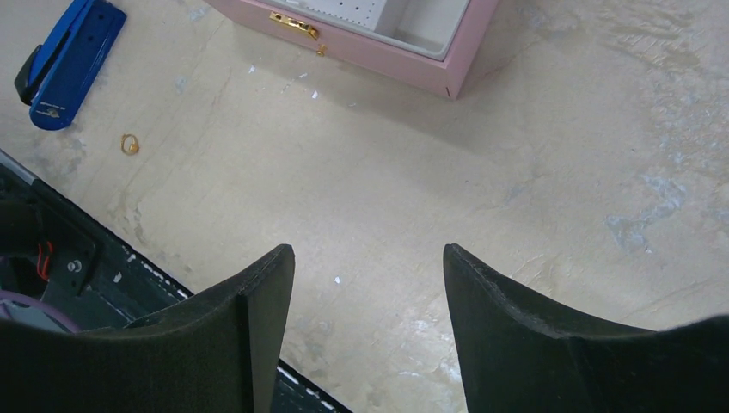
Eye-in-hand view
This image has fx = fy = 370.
Pixel (134, 167) has a depth from the camera of 39.4cm.
The camera sees pixel (501, 28) at a depth of 28.5cm.
Of the two, pixel (284, 24) and pixel (90, 70), the one nearest the camera is pixel (284, 24).
By my estimate, pixel (194, 35) is 36.6cm from the camera.
The distance from the camera to pixel (227, 151) is 35.9cm.
